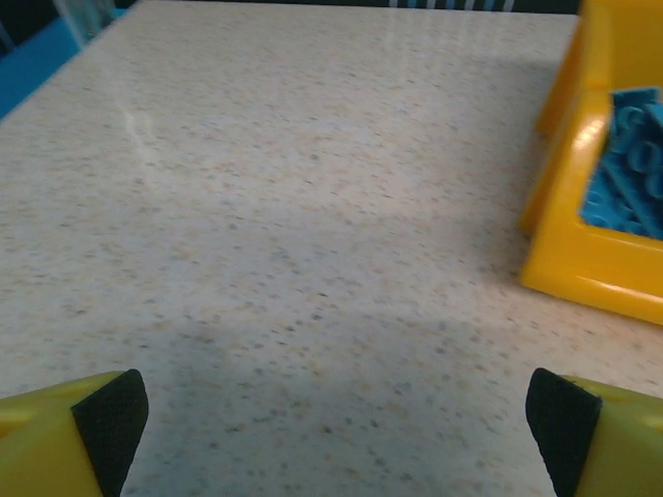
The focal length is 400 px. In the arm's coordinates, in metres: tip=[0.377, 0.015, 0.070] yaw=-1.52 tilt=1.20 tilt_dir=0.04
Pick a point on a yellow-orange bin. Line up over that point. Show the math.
Yellow-orange bin: at (597, 197)
Spot straight below the gripper: (335, 463)
Offset right in the image ≈ 0.122 m
Offset up in the image ≈ 0.108 m
Image right, in the arm's axes = (cos(yaw), sin(yaw)) = (cos(-1.52), sin(-1.52)) = (0.051, -0.999)
Image up, in the arm's axes = (-sin(yaw), cos(yaw)) = (0.999, 0.051)
Move = offset right · image right + offset up · image up = 0.122 · (0.051, -0.999) + 0.108 · (0.999, 0.051) = (0.114, -0.116) m
Goal = tip + move = (0.377, 0.015) + (0.114, -0.116) = (0.491, -0.101) m
Length of the move = √(0.114² + (-0.116)²) = 0.163 m
Lined up to begin with (within 0.02 m)? 0.163 ≥ 0.02, so no
